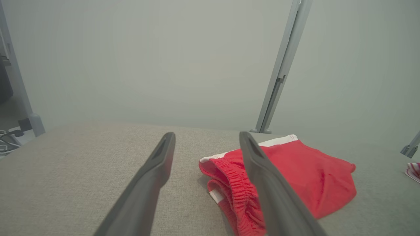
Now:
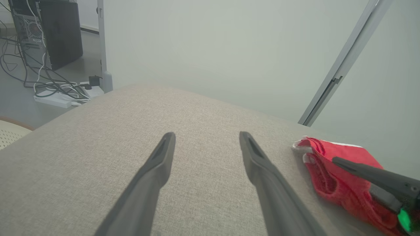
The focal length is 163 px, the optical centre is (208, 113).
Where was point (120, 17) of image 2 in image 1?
[34, 50]
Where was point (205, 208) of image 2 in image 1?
out of view
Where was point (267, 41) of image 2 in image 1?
[207, 52]
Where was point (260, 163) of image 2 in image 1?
on the gripper
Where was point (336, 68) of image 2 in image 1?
[278, 68]
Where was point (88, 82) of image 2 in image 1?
[18, 127]
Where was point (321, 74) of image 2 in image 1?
[265, 77]
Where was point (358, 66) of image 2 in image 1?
[296, 63]
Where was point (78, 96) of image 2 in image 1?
[7, 147]
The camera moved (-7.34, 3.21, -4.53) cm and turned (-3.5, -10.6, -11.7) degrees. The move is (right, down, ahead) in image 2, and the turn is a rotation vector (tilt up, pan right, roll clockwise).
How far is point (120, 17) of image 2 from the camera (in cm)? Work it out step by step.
Match in image 1: (34, 50)
Lens distortion: too large to triangulate
Estimated depth ≈ 64.0 cm
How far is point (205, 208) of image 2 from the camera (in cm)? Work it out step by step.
Match in image 1: out of view, so can't triangulate
Estimated depth ≈ 18.5 cm
